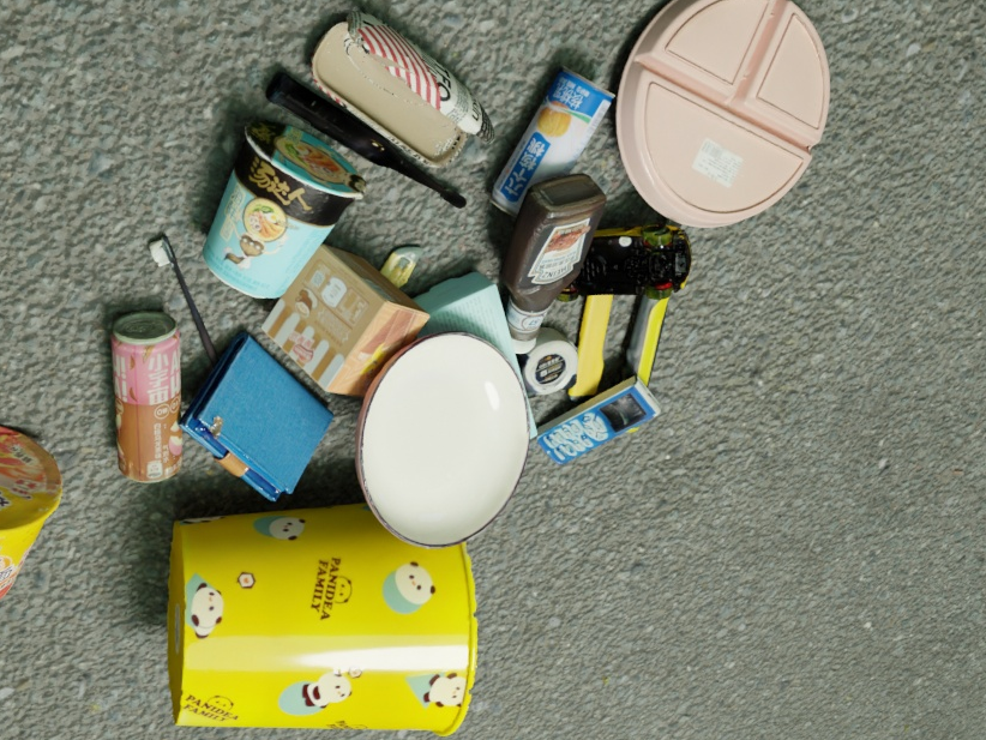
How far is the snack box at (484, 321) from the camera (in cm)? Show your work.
Opposite edges: (484, 275), (531, 439)
Real size ≈ 16.3 cm
Size in pixels = sqrt((531 - 484)^2 + (439 - 275)^2) = 171 px
Focal length ≈ 1100 px
Distance from the camera = focal length * real size / size in pixels = 1100 * 16.3 / 171 = 104.9 cm
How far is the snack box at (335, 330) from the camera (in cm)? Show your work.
Opposite edges: (416, 257), (307, 376)
Real size ≈ 14.1 cm
Size in pixels = sqrt((416 - 307)^2 + (376 - 257)^2) = 161 px
Distance from the camera = focal length * real size / size in pixels = 1100 * 14.1 / 161 = 96.3 cm
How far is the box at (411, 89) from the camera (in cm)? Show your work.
Opposite edges: (331, 25), (488, 139)
Real size ≈ 16.1 cm
Size in pixels = sqrt((488 - 331)^2 + (139 - 25)^2) = 194 px
Distance from the camera = focal length * real size / size in pixels = 1100 * 16.1 / 194 = 91.3 cm
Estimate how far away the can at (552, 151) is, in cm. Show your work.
Opposite edges: (587, 79), (510, 214)
Real size ≈ 13.9 cm
Size in pixels = sqrt((587 - 510)^2 + (214 - 79)^2) = 155 px
Distance from the camera = focal length * real size / size in pixels = 1100 * 13.9 / 155 = 98.6 cm
